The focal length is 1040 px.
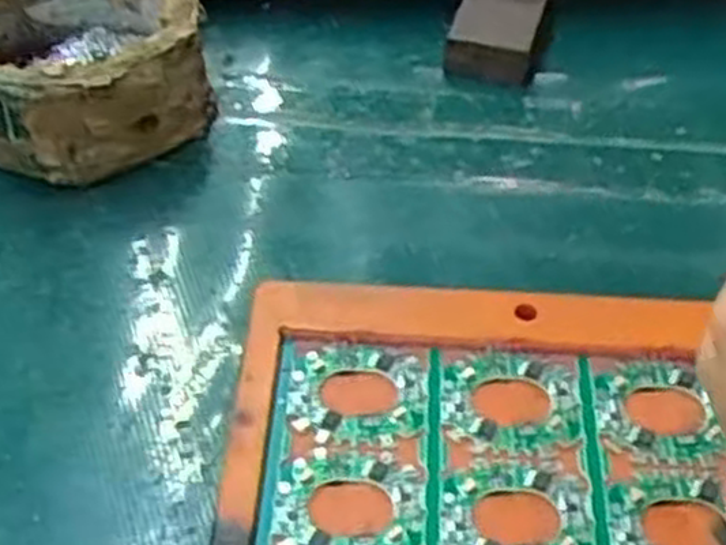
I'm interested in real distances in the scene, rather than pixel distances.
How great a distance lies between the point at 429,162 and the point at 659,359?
109mm

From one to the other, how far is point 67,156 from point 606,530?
0.642ft

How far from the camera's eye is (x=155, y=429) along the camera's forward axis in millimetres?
273

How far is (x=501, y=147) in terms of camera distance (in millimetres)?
354

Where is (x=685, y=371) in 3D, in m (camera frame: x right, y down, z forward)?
(0.084, 0.026, 0.274)

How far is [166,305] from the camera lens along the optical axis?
0.303 meters

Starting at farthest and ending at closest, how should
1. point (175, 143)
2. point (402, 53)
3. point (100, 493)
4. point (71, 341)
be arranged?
point (402, 53)
point (175, 143)
point (71, 341)
point (100, 493)

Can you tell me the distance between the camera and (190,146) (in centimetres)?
35.0

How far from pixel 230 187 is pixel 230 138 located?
0.026m

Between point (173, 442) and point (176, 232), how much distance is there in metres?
0.078

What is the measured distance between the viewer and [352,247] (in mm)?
321

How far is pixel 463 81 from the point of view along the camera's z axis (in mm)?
379

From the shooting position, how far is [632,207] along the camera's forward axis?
335 mm

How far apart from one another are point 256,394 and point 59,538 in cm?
5.9

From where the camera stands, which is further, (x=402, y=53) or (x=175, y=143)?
(x=402, y=53)

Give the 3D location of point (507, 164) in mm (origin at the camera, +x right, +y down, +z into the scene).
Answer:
(48, -36, 349)

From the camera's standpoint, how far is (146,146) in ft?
1.107

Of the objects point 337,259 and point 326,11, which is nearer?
point 337,259

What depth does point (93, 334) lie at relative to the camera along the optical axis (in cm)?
29.4

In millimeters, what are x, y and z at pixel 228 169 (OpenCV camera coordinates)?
(-45, -34, 343)

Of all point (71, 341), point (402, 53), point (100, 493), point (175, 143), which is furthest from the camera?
point (402, 53)

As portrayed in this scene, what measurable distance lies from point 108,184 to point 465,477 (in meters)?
0.156

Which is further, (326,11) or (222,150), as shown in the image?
(326,11)
